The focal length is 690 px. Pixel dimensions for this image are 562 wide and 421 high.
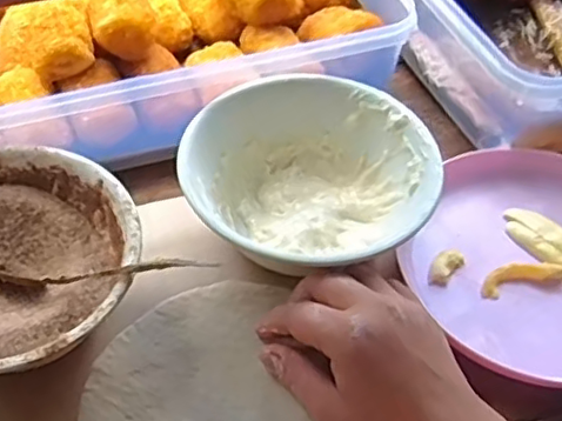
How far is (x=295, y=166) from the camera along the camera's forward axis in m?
0.496

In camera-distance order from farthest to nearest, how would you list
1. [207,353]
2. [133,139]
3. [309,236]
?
[133,139] > [309,236] > [207,353]

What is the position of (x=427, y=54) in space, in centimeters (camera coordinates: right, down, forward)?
(11.3, -12.0, 56.9)

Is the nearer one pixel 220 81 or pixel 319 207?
pixel 319 207

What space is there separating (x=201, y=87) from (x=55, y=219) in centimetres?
15.8

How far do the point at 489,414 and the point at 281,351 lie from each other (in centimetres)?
11.5

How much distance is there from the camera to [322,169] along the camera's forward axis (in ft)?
1.626

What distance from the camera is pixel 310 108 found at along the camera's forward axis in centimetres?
49.2

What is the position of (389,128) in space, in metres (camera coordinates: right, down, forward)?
(0.070, -0.052, 0.466)

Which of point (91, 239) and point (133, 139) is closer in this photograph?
point (91, 239)

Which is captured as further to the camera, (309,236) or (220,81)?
(220,81)

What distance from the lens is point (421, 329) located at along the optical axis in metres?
0.362

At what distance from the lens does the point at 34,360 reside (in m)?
0.325

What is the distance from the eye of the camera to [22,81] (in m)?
0.493

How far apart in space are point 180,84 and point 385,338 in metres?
0.266

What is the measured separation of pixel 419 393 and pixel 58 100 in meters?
0.311

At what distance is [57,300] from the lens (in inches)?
15.04

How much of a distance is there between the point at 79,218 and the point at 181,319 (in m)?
0.090

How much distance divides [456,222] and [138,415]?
250mm

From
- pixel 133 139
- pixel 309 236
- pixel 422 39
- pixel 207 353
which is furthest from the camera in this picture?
pixel 422 39

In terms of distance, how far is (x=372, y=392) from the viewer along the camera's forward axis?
1.106ft

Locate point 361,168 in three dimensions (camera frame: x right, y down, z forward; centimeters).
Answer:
(5.5, -2.7, 48.9)

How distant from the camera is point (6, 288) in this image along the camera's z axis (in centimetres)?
39.4
